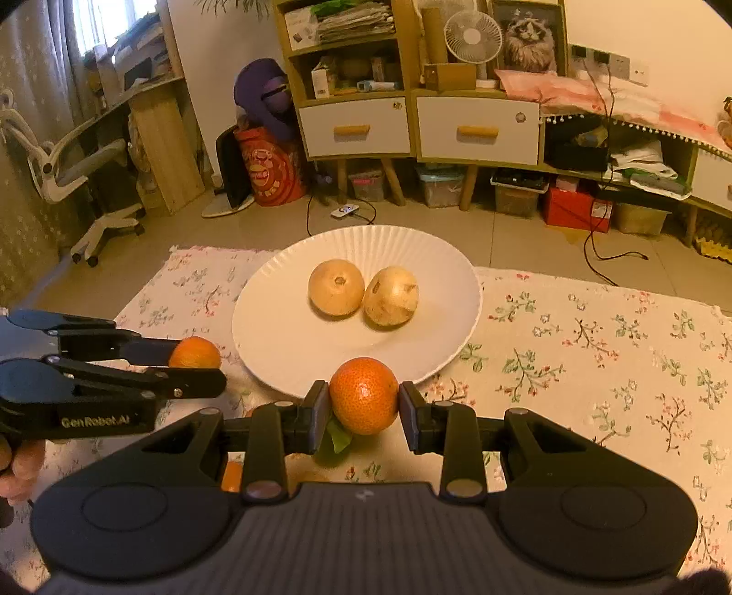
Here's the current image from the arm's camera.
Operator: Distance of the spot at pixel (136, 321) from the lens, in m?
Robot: Approximately 0.358 m.
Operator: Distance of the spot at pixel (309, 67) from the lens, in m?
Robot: Approximately 0.920 m.
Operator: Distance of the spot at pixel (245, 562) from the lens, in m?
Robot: Approximately 0.037 m.
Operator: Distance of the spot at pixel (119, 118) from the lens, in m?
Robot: Approximately 1.194 m.
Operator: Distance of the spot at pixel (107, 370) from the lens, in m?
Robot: Approximately 0.129 m.
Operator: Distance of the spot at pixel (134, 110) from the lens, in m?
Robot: Approximately 1.124 m.
